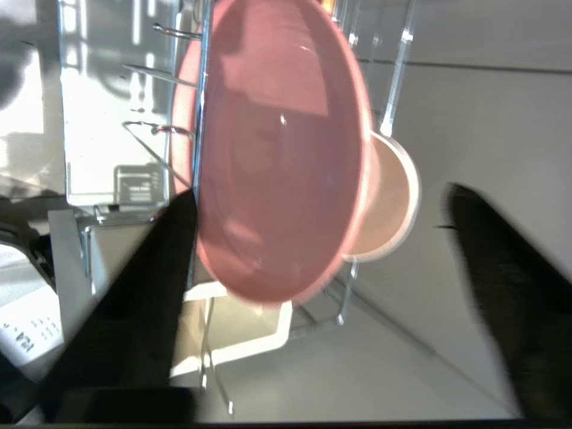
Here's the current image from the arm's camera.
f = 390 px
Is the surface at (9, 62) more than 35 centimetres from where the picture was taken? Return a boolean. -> True
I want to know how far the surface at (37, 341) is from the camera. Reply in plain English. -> 56.4 centimetres from the camera.
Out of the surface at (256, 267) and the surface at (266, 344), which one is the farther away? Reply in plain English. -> the surface at (266, 344)
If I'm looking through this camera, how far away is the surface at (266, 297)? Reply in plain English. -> I'd estimate 23.7 centimetres.
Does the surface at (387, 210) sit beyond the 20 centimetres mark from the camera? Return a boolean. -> True
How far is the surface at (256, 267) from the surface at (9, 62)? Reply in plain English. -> About 62.6 centimetres apart.
